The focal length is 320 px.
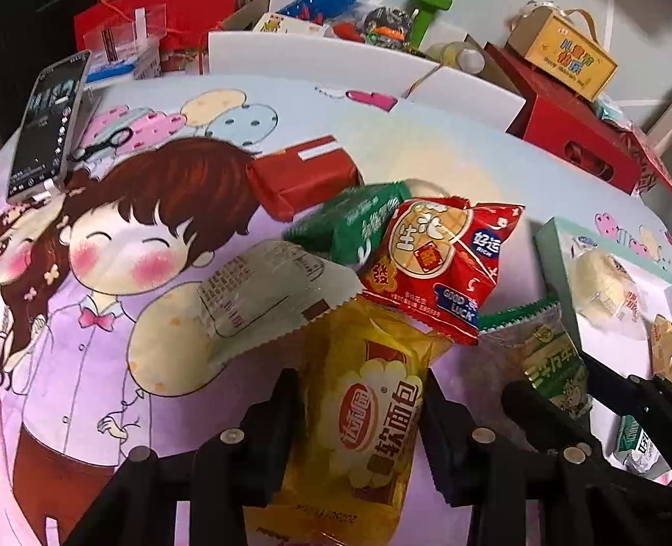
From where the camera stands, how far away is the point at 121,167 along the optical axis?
19.5 centimetres

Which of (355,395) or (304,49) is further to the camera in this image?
(304,49)

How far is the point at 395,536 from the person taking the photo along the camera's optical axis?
115 mm

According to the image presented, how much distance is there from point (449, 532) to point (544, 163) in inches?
15.55

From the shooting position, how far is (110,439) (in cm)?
11.4

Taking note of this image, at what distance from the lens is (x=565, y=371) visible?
117mm

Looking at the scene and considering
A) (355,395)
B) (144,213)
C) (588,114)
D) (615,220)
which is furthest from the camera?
(588,114)

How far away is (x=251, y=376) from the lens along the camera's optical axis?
0.476 ft

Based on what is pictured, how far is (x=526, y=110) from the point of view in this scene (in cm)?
36.7

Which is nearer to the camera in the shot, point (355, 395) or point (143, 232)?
point (355, 395)

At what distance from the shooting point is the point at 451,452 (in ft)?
0.224

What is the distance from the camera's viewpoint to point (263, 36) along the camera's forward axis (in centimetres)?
27.8

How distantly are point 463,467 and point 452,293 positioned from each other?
0.081 m

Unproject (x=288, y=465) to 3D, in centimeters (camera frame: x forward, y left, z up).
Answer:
(8.7, 1.6, -6.1)

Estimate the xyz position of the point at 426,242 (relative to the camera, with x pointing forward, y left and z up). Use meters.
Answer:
(0.139, -0.041, 0.014)

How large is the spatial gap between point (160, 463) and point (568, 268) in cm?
26.0

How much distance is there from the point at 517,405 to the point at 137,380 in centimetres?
18.1

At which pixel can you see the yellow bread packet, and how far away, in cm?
(375, 405), 9.0 cm
